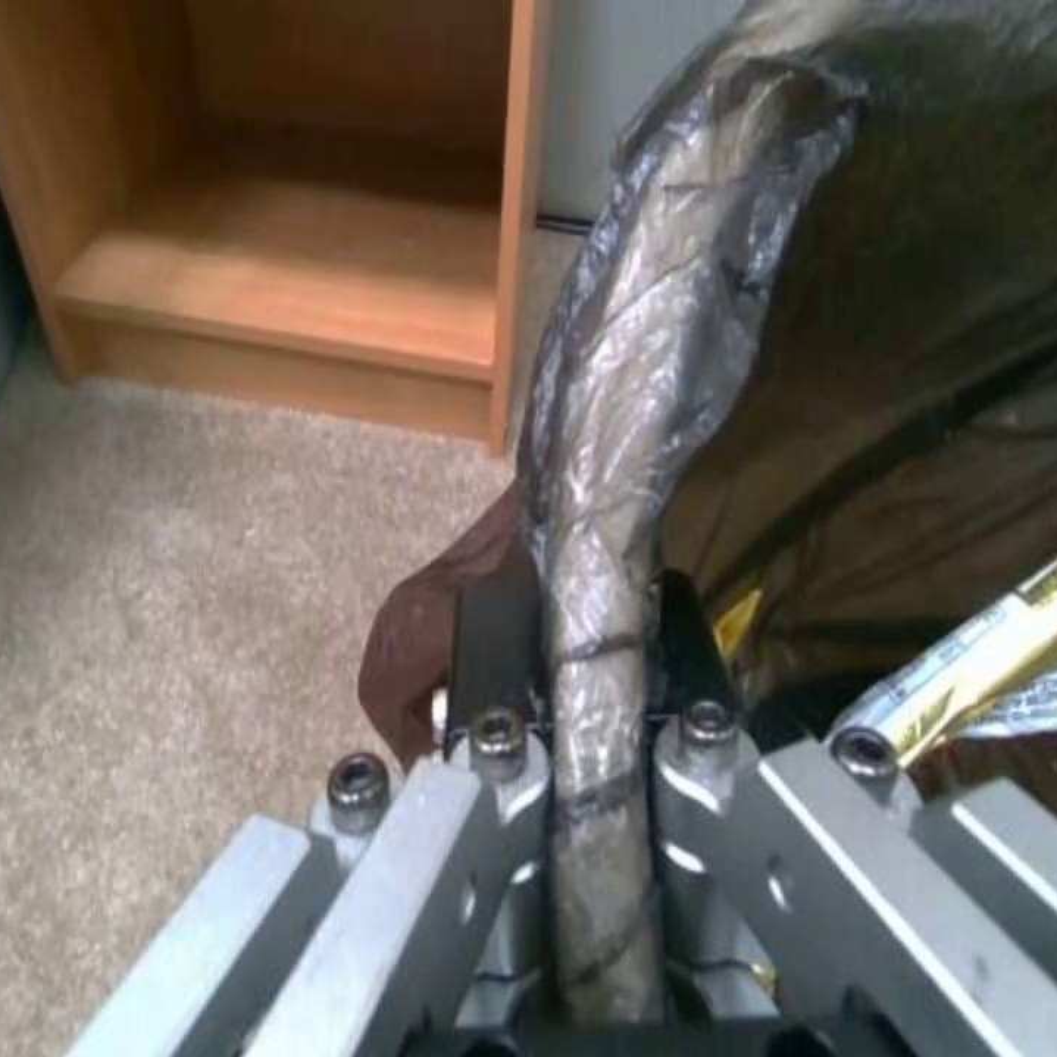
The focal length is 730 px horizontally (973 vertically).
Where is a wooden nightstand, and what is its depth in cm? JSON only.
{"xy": [297, 221], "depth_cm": 66.7}
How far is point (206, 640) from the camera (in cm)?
48.4
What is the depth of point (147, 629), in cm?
48.3
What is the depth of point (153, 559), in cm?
51.5
